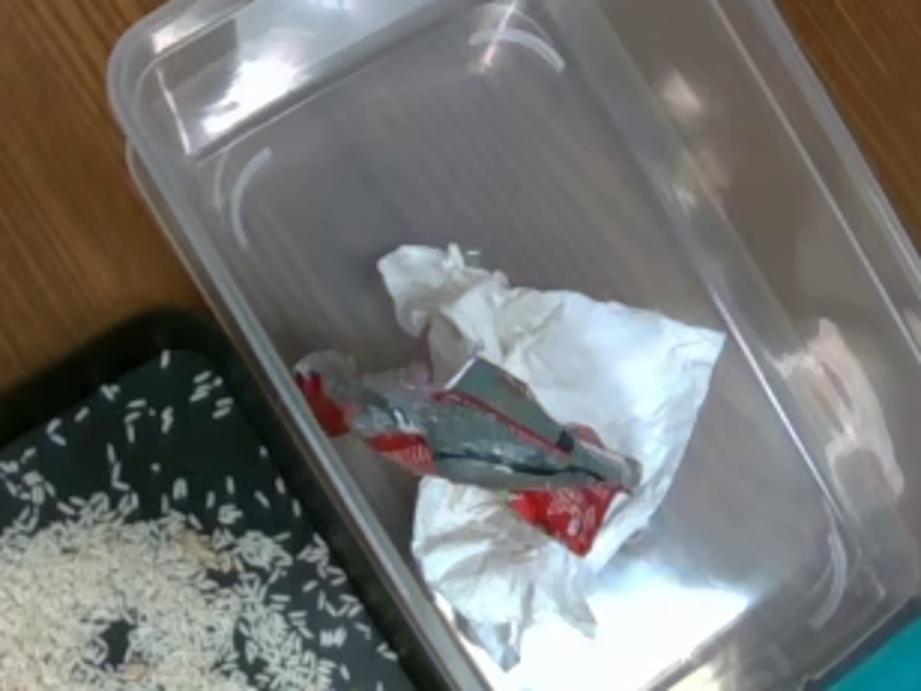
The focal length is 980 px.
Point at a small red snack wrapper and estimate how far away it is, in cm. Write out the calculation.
Location: (467, 432)
Endpoints: (440, 478), (495, 365)
Span in pixels = sqrt((495 - 440)**2 + (478 - 365)**2) = 126 px
Actual span ~ 3.9 cm
Depth = focal length * actual span / span in pixels = 980 * 3.9 / 126 = 30.3 cm
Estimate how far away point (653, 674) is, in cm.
38.9
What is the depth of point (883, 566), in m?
0.399
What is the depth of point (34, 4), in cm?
36.6
